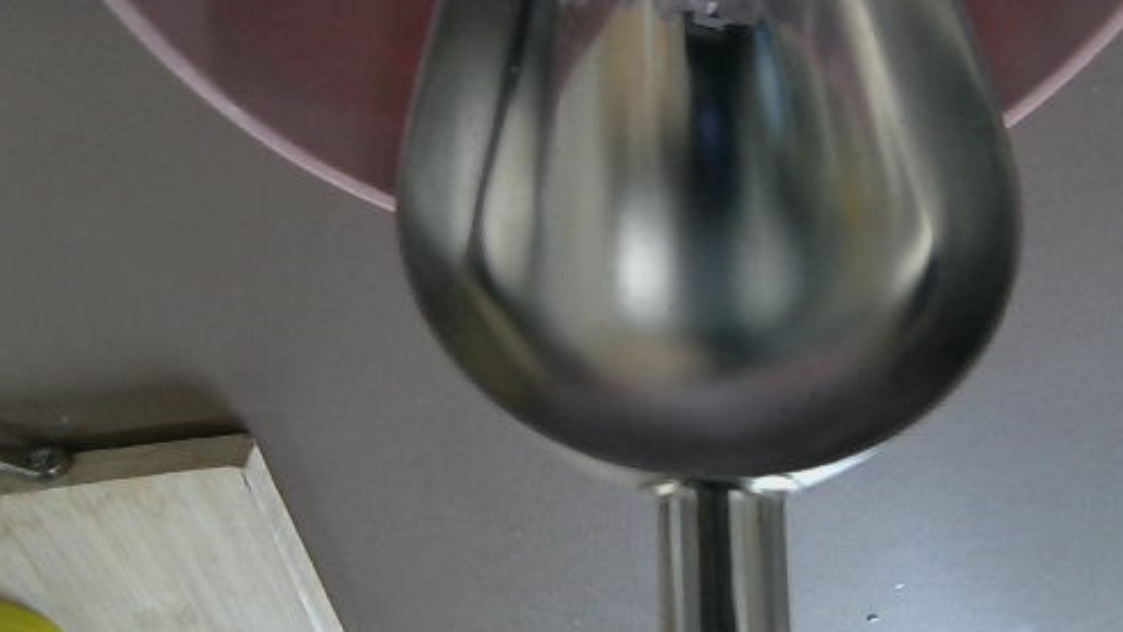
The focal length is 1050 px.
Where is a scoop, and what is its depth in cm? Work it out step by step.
Pixel: (711, 240)
Endpoints: (425, 315), (991, 327)
Span in pixels = √((991 − 425)² + (327 − 315)²) = 566 px
True span ≈ 8.1 cm
Depth = focal length × true span / span in pixels = 1050 × 8.1 / 566 = 15.0 cm
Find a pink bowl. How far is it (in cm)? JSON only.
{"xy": [300, 37], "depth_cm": 19.7}
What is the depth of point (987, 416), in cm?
38.1
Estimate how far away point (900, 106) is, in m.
0.15
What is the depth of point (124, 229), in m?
0.31
